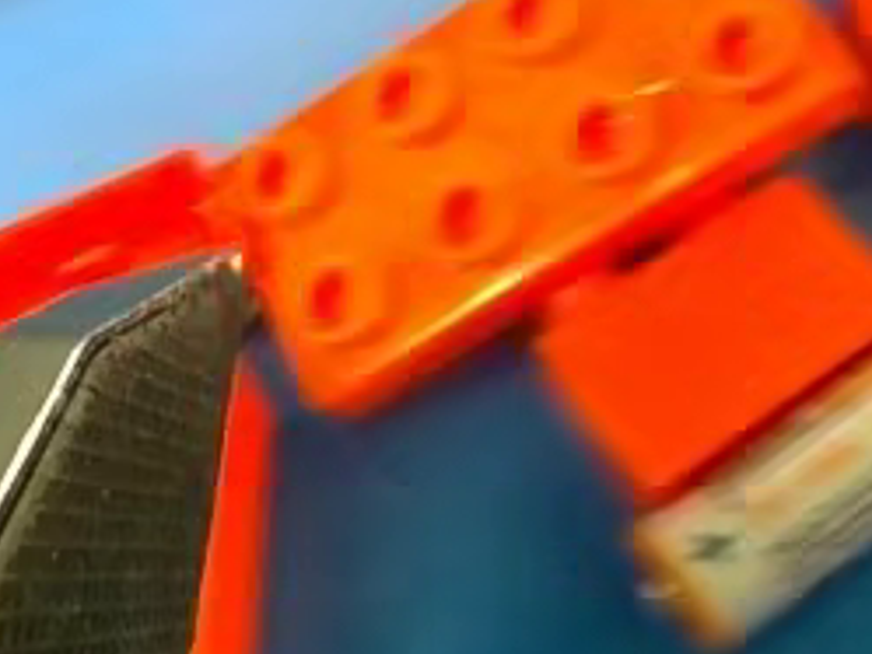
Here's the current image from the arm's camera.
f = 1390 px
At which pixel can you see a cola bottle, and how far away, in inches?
Not in frame

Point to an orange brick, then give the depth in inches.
(x=730, y=337), 6 inches

